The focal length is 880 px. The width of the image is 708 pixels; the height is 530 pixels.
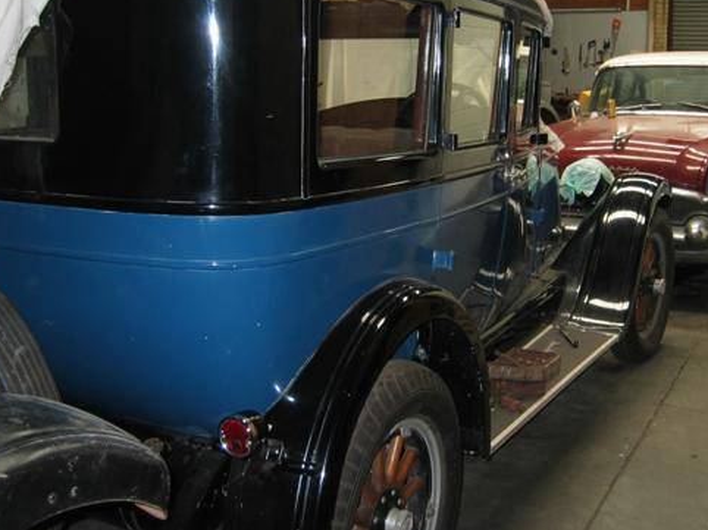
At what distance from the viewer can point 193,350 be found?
7.02ft

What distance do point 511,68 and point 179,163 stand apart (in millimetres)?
1824

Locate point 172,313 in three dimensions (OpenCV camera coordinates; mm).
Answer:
(-430, 114, 2118)

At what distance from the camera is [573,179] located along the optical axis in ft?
17.0

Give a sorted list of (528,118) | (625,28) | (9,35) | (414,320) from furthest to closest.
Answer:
(625,28) > (528,118) > (414,320) > (9,35)

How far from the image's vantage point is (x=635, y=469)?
3727mm

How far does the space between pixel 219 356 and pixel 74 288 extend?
427 millimetres

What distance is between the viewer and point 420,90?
2.75 m

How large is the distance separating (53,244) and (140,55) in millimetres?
530

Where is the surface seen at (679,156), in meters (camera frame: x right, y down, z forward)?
(2.17, -0.73, 5.82)

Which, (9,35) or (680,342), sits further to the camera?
(680,342)

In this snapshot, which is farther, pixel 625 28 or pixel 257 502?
pixel 625 28

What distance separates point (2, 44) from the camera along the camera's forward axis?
2.02 metres

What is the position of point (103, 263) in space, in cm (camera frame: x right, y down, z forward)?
(-60, 0, 216)

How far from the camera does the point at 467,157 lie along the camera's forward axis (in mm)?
3064

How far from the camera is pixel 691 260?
5.84m

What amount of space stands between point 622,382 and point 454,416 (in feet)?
7.78

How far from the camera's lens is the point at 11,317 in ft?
7.14

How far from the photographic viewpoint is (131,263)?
2.12m

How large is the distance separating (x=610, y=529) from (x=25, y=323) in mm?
2181

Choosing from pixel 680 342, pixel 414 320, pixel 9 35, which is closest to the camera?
pixel 9 35

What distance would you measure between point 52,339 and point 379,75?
1.25 metres
